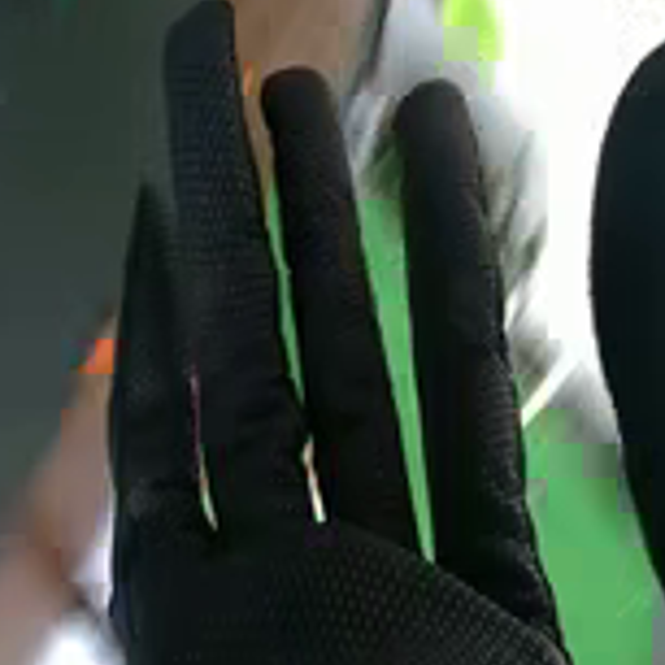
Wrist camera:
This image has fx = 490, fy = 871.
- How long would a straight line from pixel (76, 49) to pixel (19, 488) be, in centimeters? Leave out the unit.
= 15.4
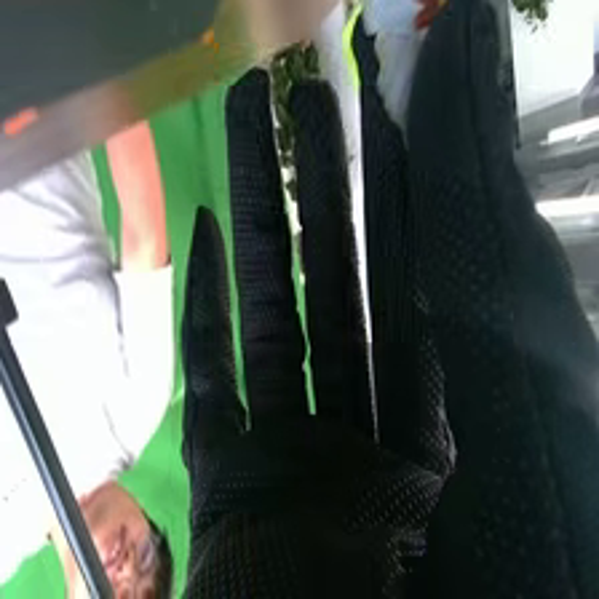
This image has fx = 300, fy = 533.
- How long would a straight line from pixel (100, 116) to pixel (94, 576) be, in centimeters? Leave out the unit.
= 33.9
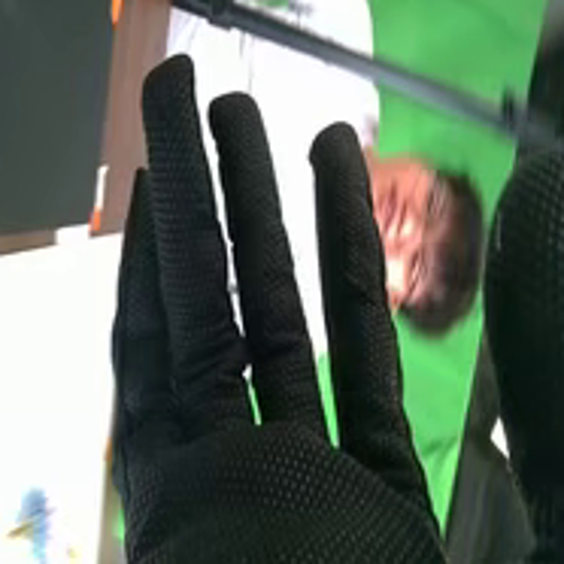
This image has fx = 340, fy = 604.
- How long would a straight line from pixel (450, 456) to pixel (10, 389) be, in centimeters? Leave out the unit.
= 145.3
